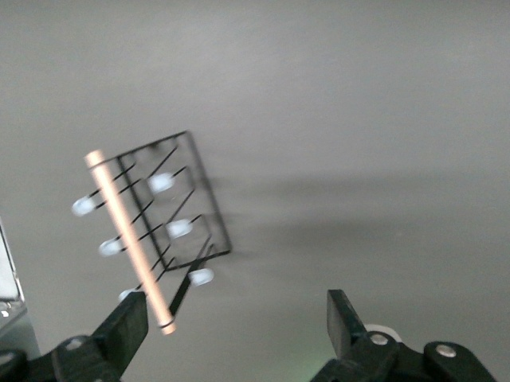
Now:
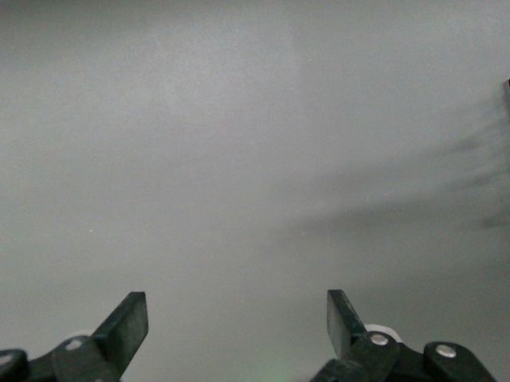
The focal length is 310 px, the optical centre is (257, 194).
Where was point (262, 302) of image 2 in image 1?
hidden
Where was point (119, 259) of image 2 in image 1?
[196, 234]
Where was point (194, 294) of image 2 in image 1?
[269, 281]
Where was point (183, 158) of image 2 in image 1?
[295, 138]
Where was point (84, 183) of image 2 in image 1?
[179, 146]
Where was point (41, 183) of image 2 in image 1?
[129, 138]
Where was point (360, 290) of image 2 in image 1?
[441, 301]
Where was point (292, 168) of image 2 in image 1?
[406, 167]
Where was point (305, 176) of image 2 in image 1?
[418, 177]
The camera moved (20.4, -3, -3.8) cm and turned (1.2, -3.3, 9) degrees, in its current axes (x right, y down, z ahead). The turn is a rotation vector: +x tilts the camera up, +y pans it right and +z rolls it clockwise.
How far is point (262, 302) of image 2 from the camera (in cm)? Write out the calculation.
In image 1: hidden, so can't triangulate
Depth ≈ 59.6 cm
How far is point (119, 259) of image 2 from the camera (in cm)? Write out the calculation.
In image 1: (196, 234)
Lens distortion: small
Without the rotation = (196, 234) rotated by (-1.2, 3.3, -9) degrees = (222, 248)
Disparity in x = 222 - 119 = 103 px
Pixels from centre = 222 - 257 = -35 px
Depth = (focal length * move right - pixels from centre * move ahead) / disparity = (310 * 20.4 - (-35) * (-3.8)) / 103 = (6324 - 133) / 103 = 6191 / 103 = 60.1 cm
